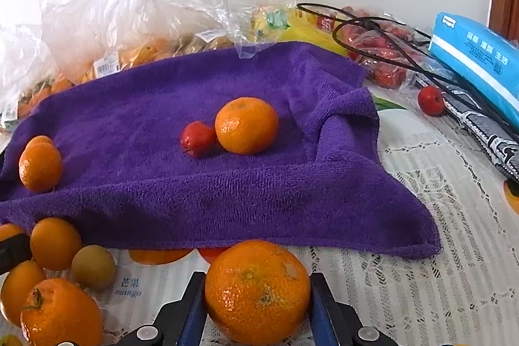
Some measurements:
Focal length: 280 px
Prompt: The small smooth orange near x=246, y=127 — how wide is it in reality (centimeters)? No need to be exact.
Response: Roughly 4 cm

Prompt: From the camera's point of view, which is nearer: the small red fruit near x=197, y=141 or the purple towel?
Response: The purple towel

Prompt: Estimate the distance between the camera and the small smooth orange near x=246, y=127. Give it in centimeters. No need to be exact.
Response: Roughly 17 cm

